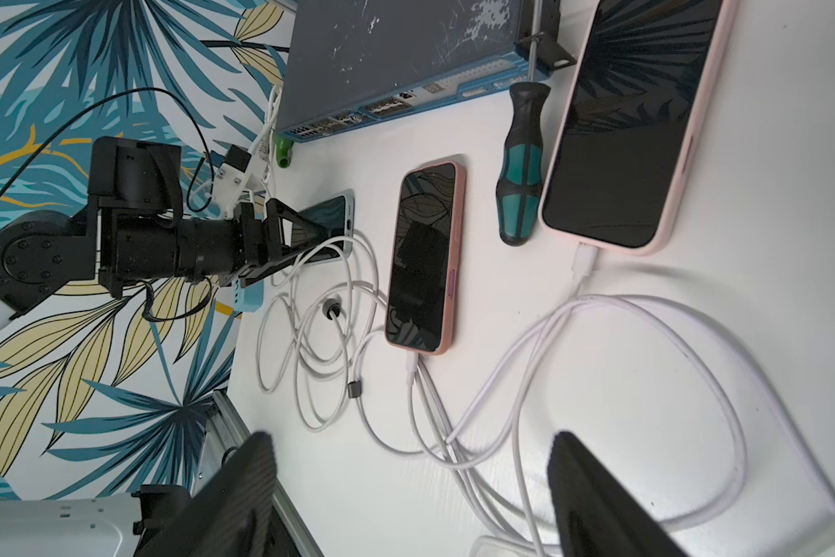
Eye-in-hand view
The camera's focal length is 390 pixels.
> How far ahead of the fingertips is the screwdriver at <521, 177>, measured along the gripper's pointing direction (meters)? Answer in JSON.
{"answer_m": 0.179}
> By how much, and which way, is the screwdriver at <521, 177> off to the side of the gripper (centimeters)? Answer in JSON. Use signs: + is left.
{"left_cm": -7.0}
